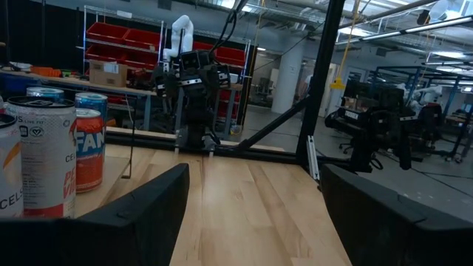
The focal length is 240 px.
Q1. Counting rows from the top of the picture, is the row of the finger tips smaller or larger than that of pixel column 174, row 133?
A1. The row number is larger for the finger tips.

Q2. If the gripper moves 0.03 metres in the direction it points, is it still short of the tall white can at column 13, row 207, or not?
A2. yes

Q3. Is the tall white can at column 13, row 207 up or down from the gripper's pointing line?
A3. It's down.

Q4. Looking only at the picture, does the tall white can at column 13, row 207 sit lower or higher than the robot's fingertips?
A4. In the picture, the tall white can at column 13, row 207 appears lower than the robot's fingertips.

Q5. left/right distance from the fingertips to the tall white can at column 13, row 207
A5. It comes to 18.5 centimetres to the left.

